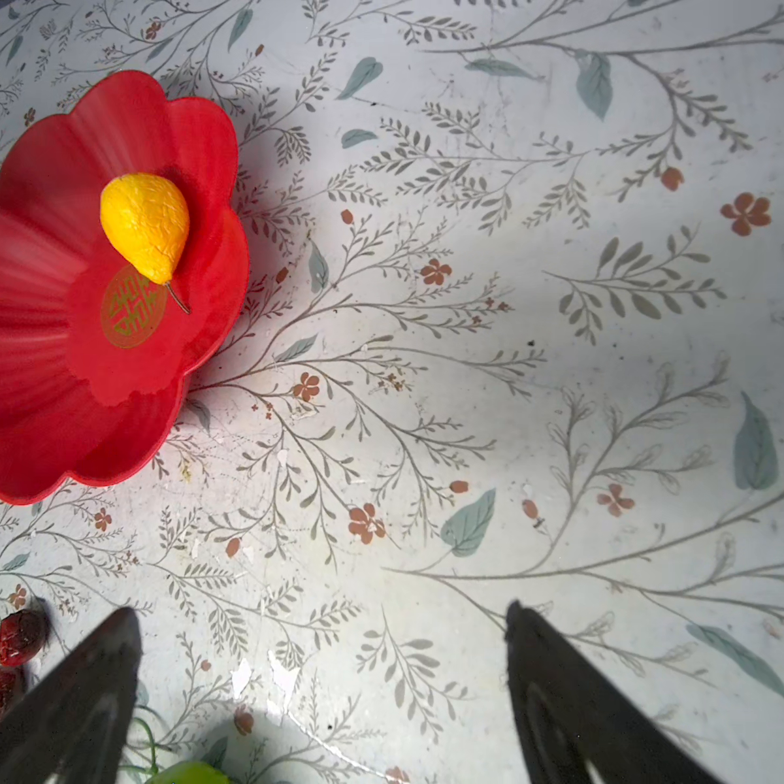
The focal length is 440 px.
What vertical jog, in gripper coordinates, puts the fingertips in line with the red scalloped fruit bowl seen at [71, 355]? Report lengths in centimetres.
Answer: down by 4.1 cm
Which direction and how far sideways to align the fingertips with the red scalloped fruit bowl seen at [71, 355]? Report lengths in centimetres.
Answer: left by 18.5 cm
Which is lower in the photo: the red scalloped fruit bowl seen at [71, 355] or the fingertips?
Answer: the fingertips
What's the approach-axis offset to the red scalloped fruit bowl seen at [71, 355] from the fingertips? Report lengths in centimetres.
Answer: 23.8 cm
